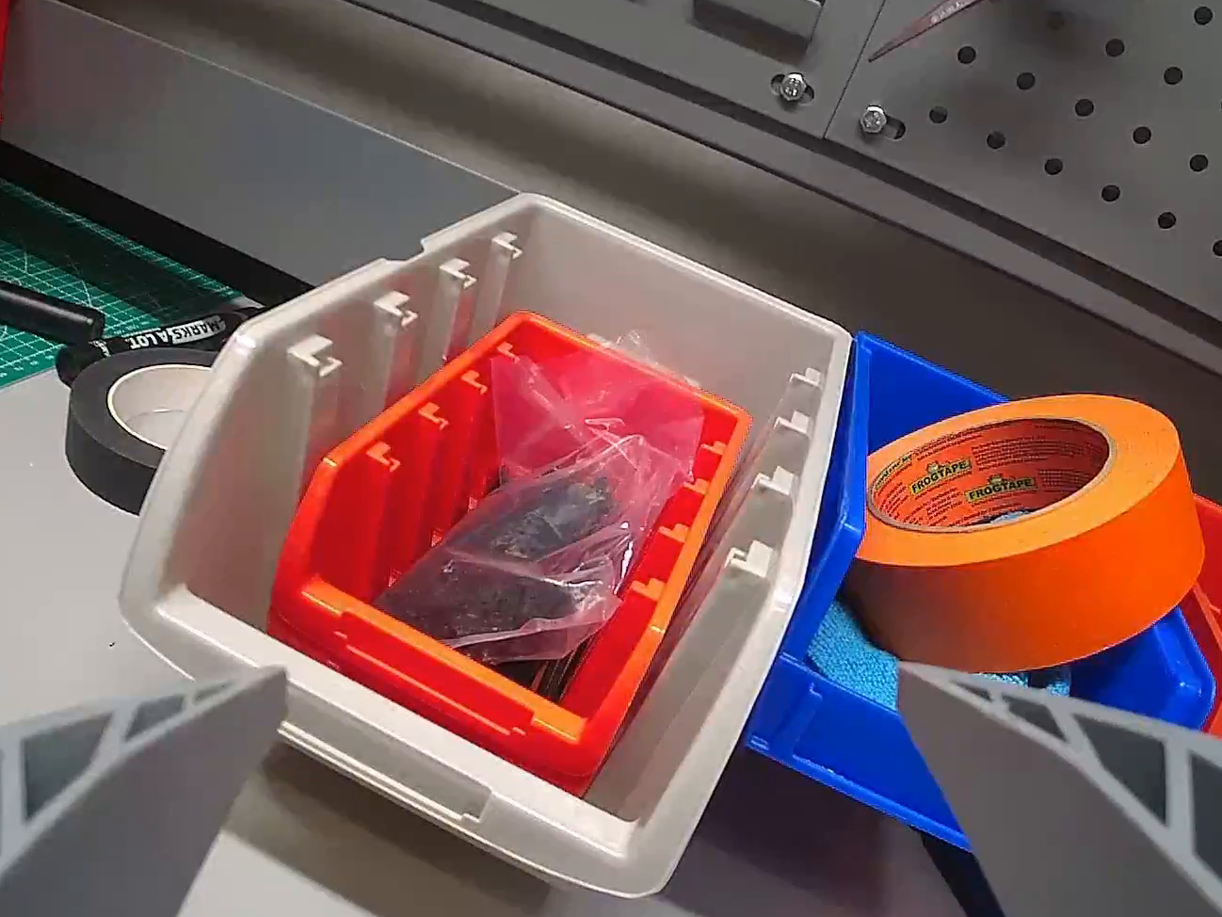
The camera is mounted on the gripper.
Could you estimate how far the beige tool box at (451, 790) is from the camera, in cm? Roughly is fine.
21 cm.
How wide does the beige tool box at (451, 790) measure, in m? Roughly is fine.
0.15 m.
